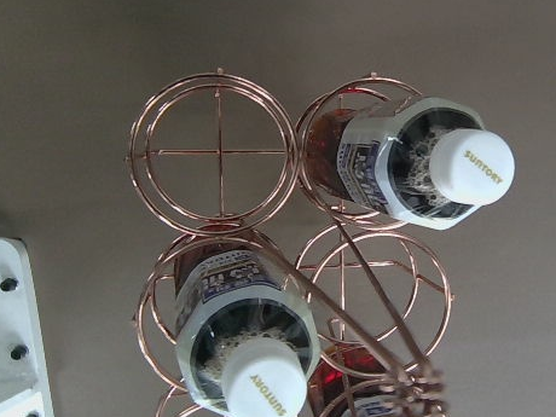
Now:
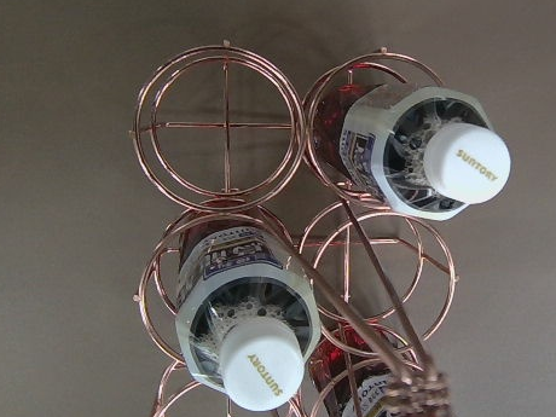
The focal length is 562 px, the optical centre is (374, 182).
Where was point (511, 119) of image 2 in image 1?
[551, 203]
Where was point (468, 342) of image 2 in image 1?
[521, 397]
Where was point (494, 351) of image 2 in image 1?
[544, 403]
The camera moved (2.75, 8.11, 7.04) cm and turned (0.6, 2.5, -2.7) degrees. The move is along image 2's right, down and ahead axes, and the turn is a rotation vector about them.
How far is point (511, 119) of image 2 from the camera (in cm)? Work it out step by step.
In image 1: (551, 203)
Lens distortion: small
Without the rotation = (551, 203) rotated by (-0.6, -2.5, 2.7) degrees = (523, 216)
Shift in y = 216 − 119 = 97 px
Pixels from centre = 216 − 182 = 34 px
Depth = (focal length × move down − pixels from centre × move ahead) ÷ shift = (562 × 8.11 − 34 × 7.04) ÷ 97 = (4557.82 − 239.36) ÷ 97 = 4318.46 ÷ 97 = 44.5 cm
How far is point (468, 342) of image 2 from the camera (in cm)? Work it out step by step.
In image 1: (521, 397)
Lens distortion: small
Without the rotation = (521, 397) rotated by (-0.6, -2.5, 2.7) degrees = (485, 408)
Shift in y = 408 − 342 = 66 px
Pixels from centre = 408 − 182 = 226 px
Depth = (focal length × move down − pixels from centre × move ahead) ÷ shift = (562 × 8.11 − 226 × 7.04) ÷ 66 = (4557.82 − 1591.04) ÷ 66 = 2966.78 ÷ 66 = 45.0 cm
